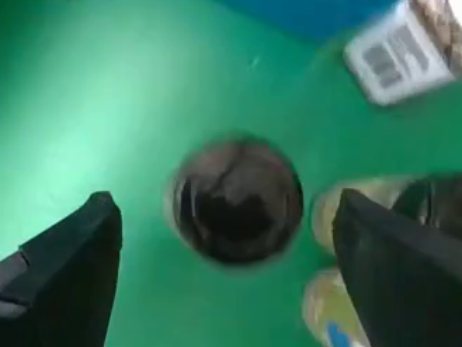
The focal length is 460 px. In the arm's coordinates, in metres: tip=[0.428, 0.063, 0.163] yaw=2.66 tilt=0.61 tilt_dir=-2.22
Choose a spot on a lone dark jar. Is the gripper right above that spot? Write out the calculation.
Lone dark jar: pixel (238, 201)
Going straight down, the gripper lands at: (202, 224)
Error right in the picture ≈ 0.011 m
Error up in the picture ≈ 0.007 m
Picture right, in the arm's axes = (cos(yaw), sin(yaw)) = (cos(2.66), sin(2.66)) = (-0.886, 0.463)
Picture up, in the arm's axes = (-sin(yaw), cos(yaw)) = (-0.463, -0.886)
Move = error right × picture right + error up × picture up = 0.011 × (-0.886, 0.463) + 0.007 × (-0.463, -0.886) = (-0.013, -0.001) m
Target = tip + move = (0.428, 0.063) + (-0.013, -0.001) = (0.415, 0.062) m
Distance to move = √((-0.013)² + (-0.001)²) = 0.013 m
Lined up (within 0.02 m)? 0.013 < 0.02, so yes
